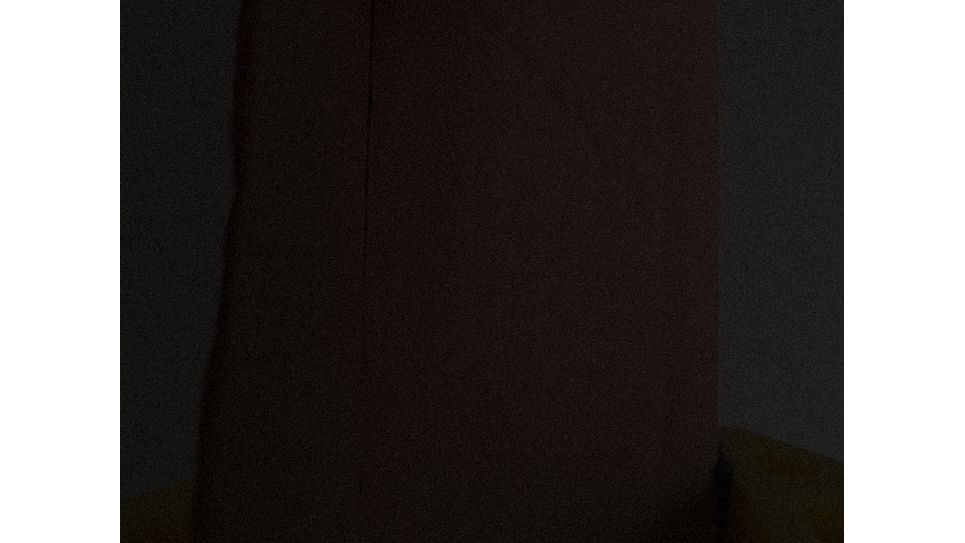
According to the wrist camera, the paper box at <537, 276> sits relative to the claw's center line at 30 millimeters up.
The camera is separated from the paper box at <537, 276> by 79 millimeters.
